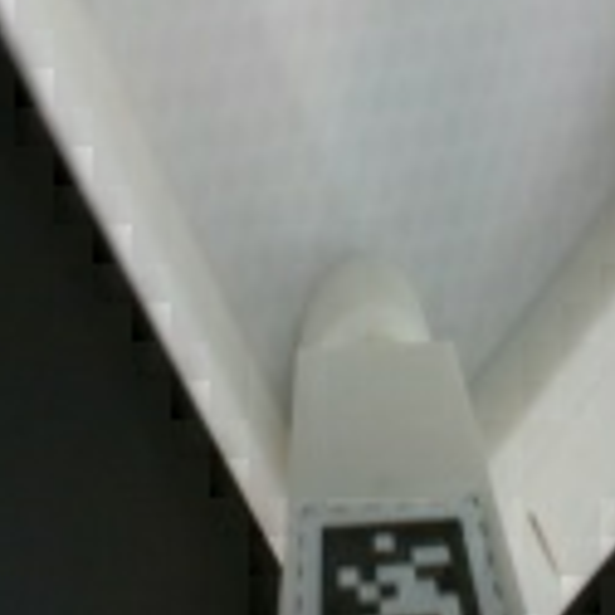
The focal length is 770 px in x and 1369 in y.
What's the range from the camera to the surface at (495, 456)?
16.7 centimetres
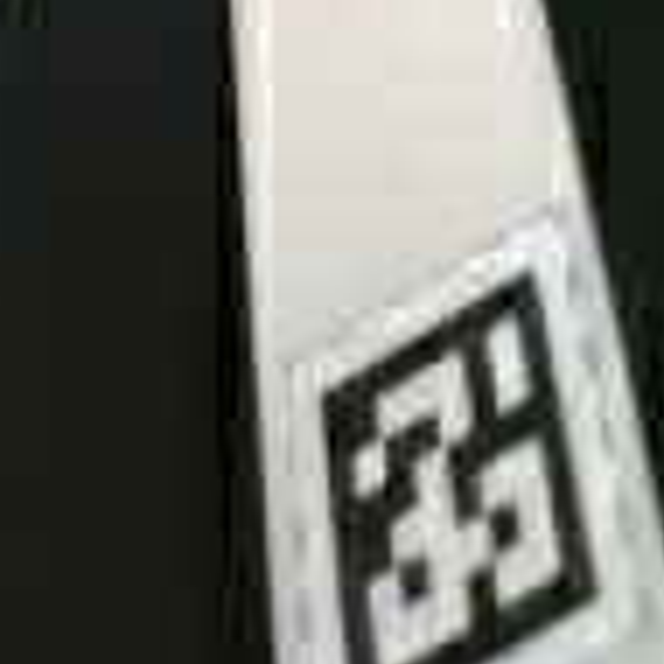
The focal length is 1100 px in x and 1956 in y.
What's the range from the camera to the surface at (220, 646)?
12.8 centimetres
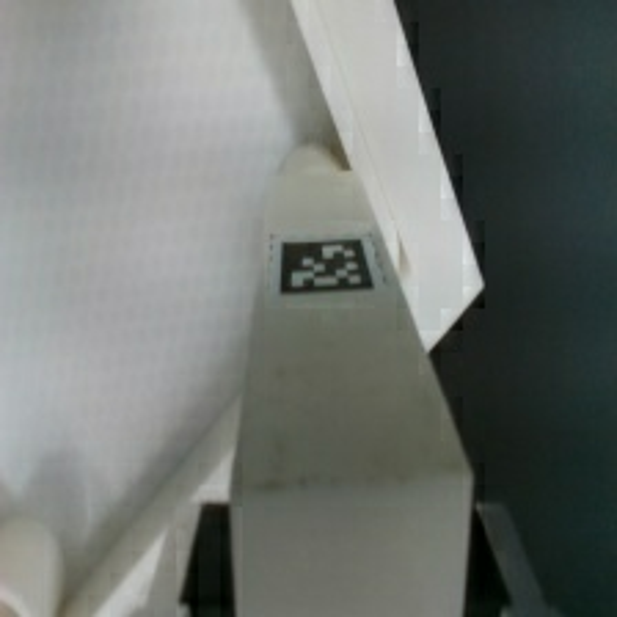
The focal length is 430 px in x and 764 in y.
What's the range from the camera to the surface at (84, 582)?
20.9 centimetres
